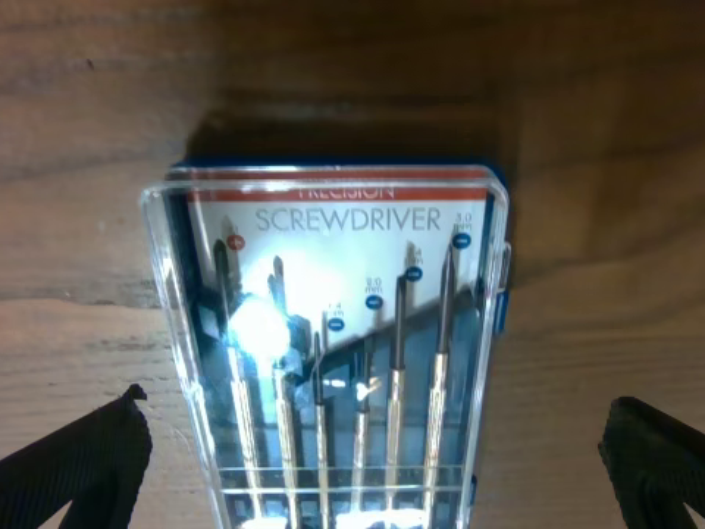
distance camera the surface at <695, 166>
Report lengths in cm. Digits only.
10

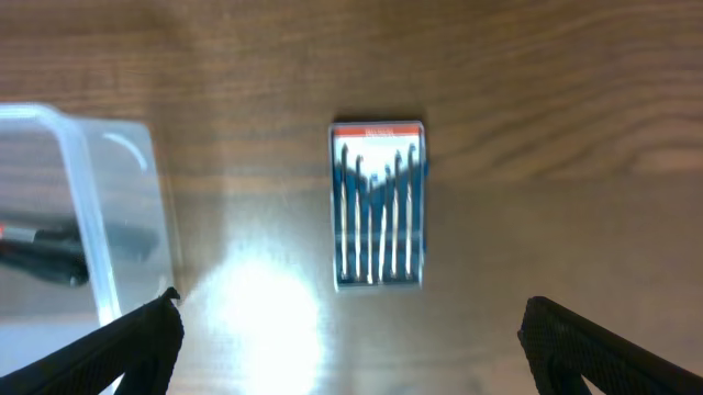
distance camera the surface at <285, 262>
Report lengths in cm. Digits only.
30

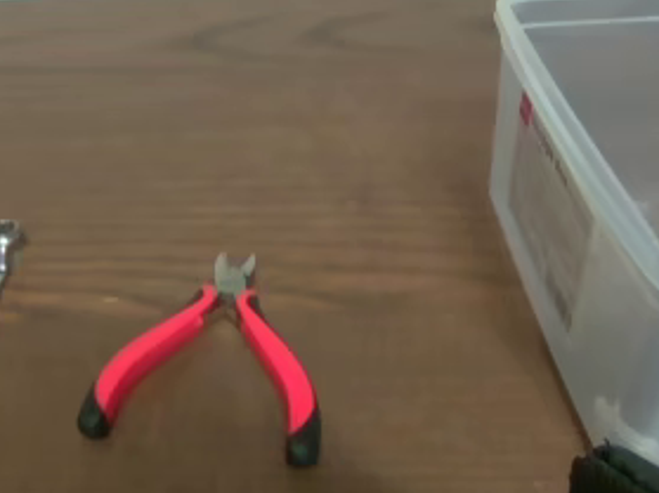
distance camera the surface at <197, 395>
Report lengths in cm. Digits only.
30

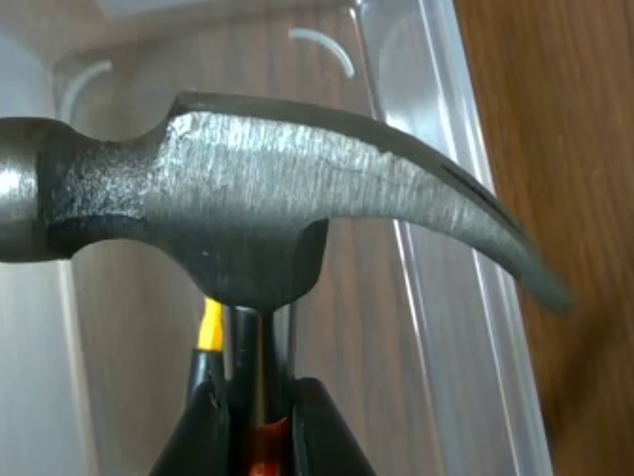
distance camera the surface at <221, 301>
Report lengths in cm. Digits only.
7

